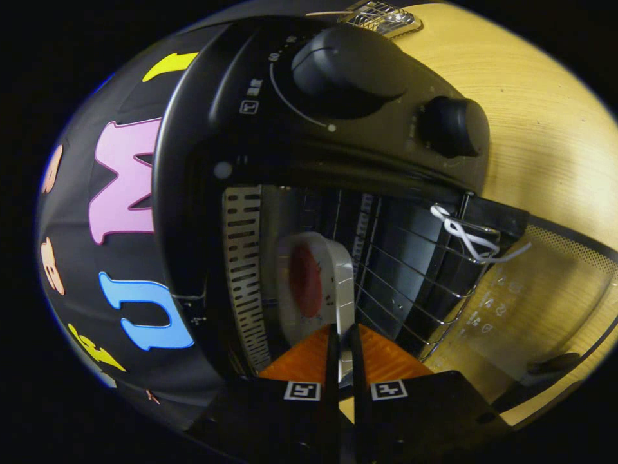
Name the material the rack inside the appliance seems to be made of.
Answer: Metal wire
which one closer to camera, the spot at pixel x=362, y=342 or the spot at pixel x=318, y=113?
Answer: spot at pixel x=318, y=113
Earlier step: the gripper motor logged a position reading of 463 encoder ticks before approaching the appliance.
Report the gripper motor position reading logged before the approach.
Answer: 463 encoder ticks
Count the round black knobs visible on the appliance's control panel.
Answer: Two knobs
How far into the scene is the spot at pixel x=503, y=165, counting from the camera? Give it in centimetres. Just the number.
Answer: 10.5
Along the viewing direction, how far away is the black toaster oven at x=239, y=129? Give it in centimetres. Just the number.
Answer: 5.0
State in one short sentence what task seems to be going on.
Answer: The gripper is putting an item into the toaster oven or taking it out.
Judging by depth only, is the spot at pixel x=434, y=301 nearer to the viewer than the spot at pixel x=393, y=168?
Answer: No.
